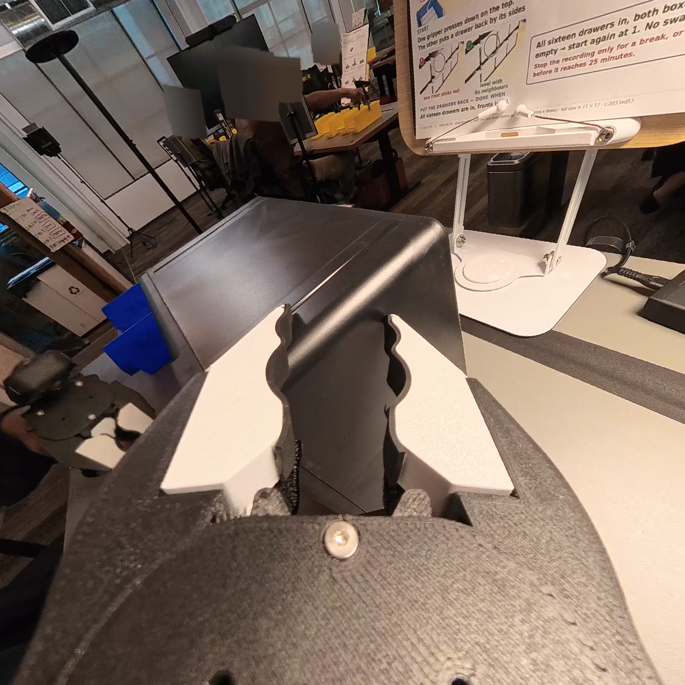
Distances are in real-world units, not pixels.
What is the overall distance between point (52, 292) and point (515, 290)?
4.272 meters

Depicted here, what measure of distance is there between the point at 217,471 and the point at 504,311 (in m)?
0.379

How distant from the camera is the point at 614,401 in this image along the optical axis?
258 mm

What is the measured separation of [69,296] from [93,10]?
4.513 m

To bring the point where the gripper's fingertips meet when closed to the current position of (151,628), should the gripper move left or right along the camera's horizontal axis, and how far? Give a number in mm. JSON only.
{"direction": "left", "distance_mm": 26}

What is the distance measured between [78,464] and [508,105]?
0.578 metres

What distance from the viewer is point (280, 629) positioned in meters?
0.041

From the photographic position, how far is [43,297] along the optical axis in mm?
3022

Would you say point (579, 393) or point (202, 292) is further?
point (579, 393)

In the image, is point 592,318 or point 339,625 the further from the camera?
point 592,318

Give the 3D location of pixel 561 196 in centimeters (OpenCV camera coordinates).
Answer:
(127.1, -85.0, 167.2)

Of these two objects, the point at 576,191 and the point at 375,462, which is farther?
the point at 576,191

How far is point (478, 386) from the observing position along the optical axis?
0.092 meters

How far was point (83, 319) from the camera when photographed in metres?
3.300

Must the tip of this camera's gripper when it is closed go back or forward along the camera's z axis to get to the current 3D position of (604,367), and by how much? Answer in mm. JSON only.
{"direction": "forward", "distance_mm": 126}

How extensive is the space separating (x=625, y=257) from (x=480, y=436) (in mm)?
414

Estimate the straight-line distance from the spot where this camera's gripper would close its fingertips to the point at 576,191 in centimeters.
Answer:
33.3

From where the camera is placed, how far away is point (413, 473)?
7.0cm

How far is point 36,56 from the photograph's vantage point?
2198 mm

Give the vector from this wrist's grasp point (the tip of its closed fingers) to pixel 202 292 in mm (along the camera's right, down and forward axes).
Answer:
(-101, -22, 58)

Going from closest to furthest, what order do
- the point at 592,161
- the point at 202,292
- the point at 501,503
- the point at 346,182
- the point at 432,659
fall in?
the point at 432,659
the point at 501,503
the point at 202,292
the point at 592,161
the point at 346,182

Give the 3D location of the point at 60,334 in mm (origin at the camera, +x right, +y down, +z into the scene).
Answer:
(-3720, -106, 3786)

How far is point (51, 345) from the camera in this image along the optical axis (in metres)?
3.401

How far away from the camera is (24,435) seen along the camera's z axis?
0.314 meters

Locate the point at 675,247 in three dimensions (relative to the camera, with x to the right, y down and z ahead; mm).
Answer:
(1460, -418, 1259)

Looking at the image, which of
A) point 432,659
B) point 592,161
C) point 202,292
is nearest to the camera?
point 432,659

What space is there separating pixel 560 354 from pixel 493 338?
0.219 feet
